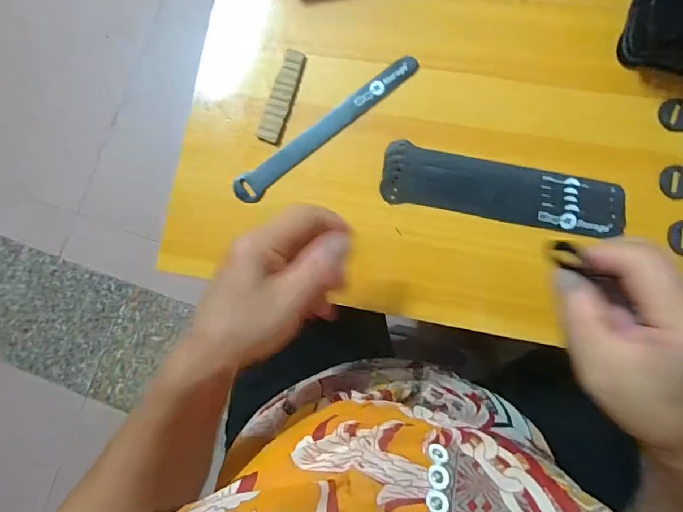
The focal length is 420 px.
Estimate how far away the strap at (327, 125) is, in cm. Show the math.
Endpoints: (236, 198), (418, 64)
Actual size ≈ 20.4 cm
Apparent size = √((418 - 236)² + (198 - 64)²) = 226 px
Distance = focal length × actual size / apparent size = 420 × 20.4 / 226 = 37.9 cm
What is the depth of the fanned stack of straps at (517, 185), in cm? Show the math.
Endpoints: (381, 171), (626, 213)
Actual size ≈ 21.3 cm
Apparent size = √((626 - 381)² + (213 - 171)²) = 249 px
Distance = focal length × actual size / apparent size = 420 × 21.3 / 249 = 35.9 cm
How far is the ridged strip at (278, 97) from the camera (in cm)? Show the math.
Endpoints: (297, 50), (266, 143)
Actual size ≈ 8.8 cm
Apparent size = √((297 - 266)² + (143 - 50)²) = 98 px
Distance = focal length × actual size / apparent size = 420 × 8.8 / 98 = 37.7 cm
